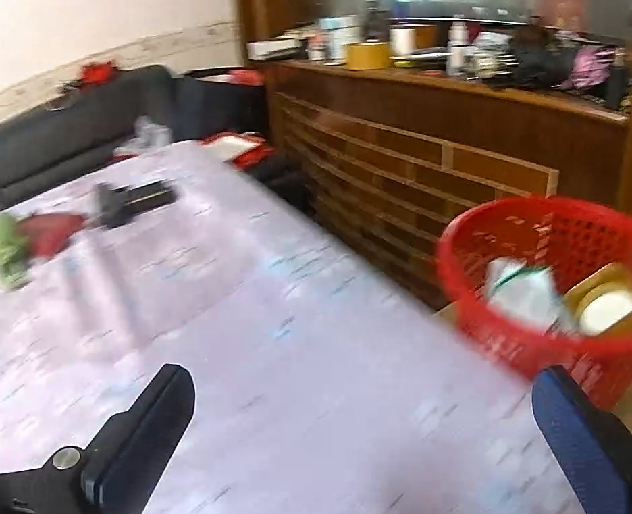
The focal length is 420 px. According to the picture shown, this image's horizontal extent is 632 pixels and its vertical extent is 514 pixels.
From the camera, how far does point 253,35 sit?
1381 mm

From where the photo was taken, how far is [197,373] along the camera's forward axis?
0.274 meters

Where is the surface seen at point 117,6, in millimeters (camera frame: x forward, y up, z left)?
(1344, 1012, 855)

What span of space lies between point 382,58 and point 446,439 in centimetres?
74.6

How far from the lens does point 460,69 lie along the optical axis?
0.621 metres

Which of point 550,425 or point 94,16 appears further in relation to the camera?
point 94,16

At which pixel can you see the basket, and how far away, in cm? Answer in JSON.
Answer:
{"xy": [502, 334], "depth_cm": 22.8}

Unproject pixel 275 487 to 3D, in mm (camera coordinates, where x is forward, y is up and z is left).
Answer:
(196, -122, 25)

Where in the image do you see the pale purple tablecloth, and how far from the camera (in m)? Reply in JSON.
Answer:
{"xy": [266, 341], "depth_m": 0.292}

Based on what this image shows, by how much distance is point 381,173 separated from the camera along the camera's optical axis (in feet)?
2.827

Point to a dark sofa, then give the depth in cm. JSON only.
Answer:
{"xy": [30, 145], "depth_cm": 121.4}

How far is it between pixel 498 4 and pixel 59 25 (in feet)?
5.248

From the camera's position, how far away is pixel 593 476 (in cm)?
6.3

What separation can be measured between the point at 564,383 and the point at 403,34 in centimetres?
87.8

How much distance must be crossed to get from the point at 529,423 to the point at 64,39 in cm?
186.9

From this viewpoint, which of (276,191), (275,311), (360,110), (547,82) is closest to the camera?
(275,311)

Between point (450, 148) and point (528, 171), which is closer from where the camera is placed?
point (528, 171)

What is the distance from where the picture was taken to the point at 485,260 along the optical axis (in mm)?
350

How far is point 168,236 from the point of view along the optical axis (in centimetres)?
45.0

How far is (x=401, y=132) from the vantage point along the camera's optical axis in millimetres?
758
